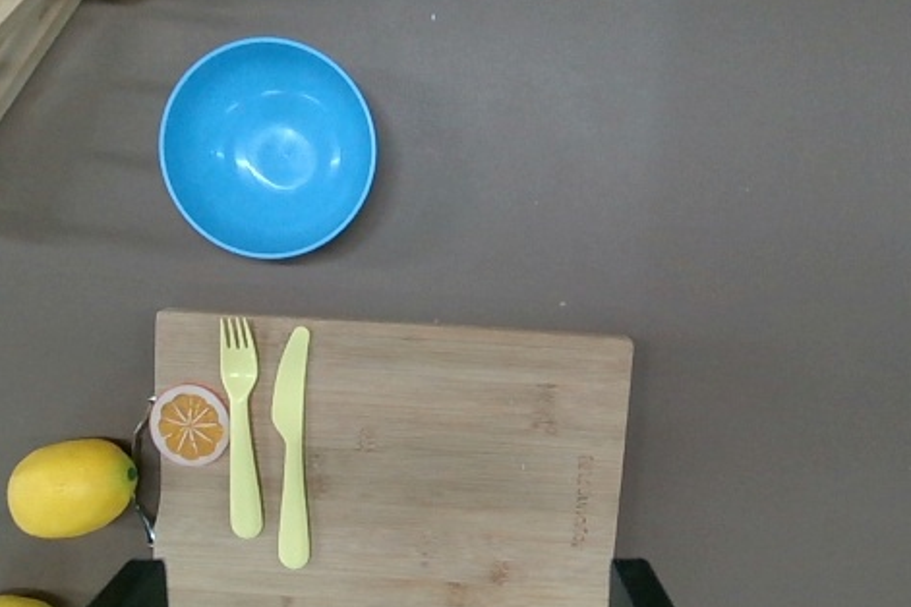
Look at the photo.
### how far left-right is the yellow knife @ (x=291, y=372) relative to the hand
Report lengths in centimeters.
9.2 left

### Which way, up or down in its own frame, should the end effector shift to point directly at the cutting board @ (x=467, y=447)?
down

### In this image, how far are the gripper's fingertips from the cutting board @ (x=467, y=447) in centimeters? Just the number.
36.5

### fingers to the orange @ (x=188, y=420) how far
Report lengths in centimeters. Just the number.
39.6

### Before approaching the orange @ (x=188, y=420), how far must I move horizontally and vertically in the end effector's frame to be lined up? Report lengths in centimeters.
16.5 left; 5.9 down

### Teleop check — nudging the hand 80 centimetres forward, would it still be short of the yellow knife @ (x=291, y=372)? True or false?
false

